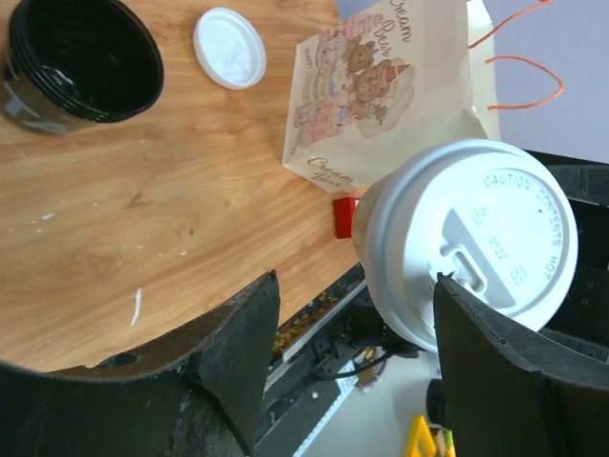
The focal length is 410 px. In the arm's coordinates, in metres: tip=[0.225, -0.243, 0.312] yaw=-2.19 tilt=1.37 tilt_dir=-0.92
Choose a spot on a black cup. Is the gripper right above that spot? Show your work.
Black cup: pixel (78, 76)
Where the gripper would land: (27, 321)
Gap right in the image ~ -0.022 m (measured parallel to the ground, though from here the point appears right of the landing spot)
Gap up in the image ~ 0.189 m
Image right, in the arm's axes = (cos(yaw), sin(yaw)) = (cos(-2.19), sin(-2.19)) = (-0.580, -0.814)
Image up, in the arm's axes = (-sin(yaw), cos(yaw)) = (0.814, -0.580)
Move = gap right * image right + gap up * image up = -0.022 * (-0.580, -0.814) + 0.189 * (0.814, -0.580) = (0.167, -0.092) m
Target = tip + move = (0.225, -0.243) + (0.167, -0.092) = (0.392, -0.335) m
Distance to move = sqrt(0.167**2 + (-0.092)**2) = 0.191 m
Lined up (within 0.02 m)? 0.191 >= 0.02, so no
